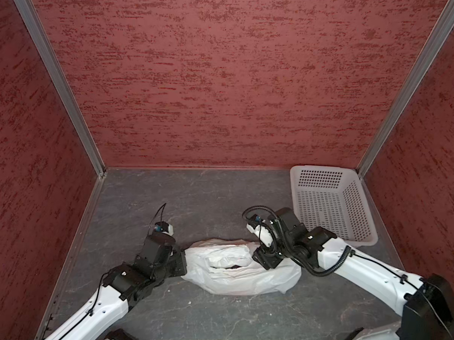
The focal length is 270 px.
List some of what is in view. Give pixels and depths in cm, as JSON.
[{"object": "white perforated plastic basket", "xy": [336, 196], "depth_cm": 114.4}]
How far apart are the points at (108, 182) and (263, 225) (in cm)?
76.2
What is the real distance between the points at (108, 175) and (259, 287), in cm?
82.8
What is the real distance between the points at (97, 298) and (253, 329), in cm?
49.2
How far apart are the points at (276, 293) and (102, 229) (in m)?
0.67
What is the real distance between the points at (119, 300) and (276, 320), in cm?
51.6
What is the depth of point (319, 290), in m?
0.90
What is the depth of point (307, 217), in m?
1.07
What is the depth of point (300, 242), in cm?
61.3
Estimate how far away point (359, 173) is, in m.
1.27
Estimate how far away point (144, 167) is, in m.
1.27
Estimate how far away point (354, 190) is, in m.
1.06
